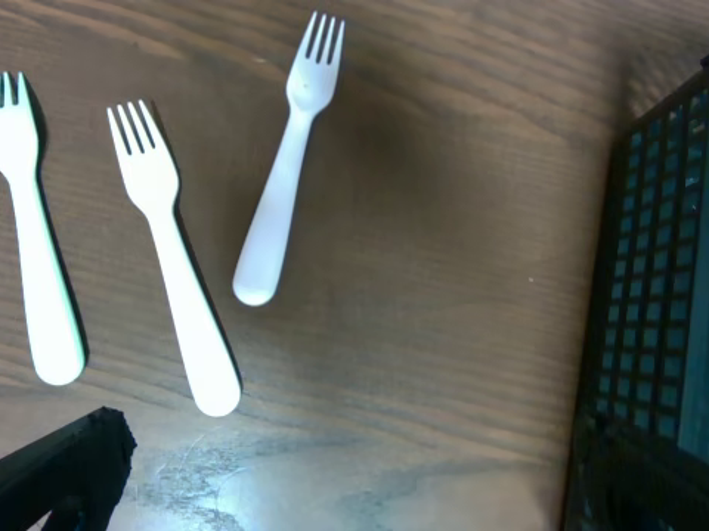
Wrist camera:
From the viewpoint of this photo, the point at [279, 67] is 26.4 cm away.
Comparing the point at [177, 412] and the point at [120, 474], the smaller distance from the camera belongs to the point at [120, 474].
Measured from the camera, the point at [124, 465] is 9.6 cm away.
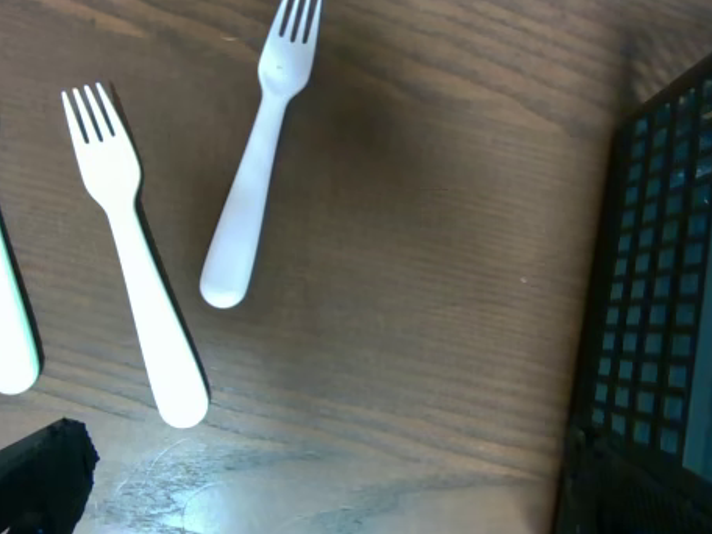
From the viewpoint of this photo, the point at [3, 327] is 21.5 cm away.
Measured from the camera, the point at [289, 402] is 24.0 cm away.
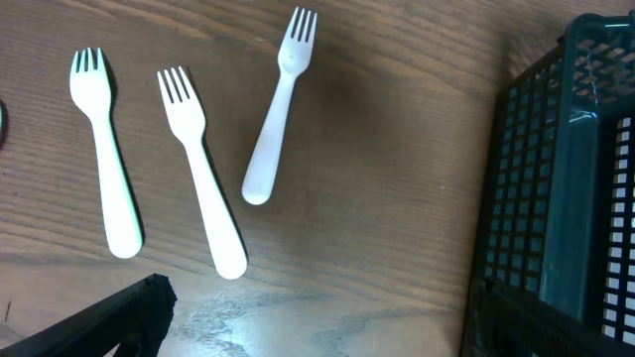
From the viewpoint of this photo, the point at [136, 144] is 24.1 cm away.
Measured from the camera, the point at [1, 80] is 23.4 cm away.
